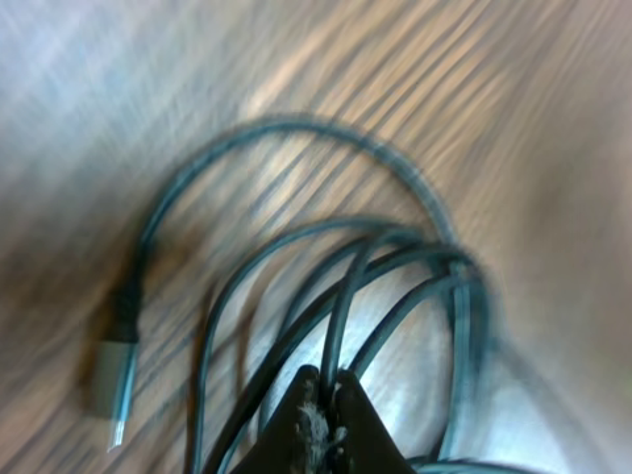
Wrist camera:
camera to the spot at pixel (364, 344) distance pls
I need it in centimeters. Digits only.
15.5
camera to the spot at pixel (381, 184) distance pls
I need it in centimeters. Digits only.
15.1
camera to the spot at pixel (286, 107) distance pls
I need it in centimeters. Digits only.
13.5
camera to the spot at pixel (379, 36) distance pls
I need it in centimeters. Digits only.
14.4
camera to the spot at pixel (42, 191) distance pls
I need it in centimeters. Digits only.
11.2
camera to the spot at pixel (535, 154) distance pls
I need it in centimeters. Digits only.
17.9
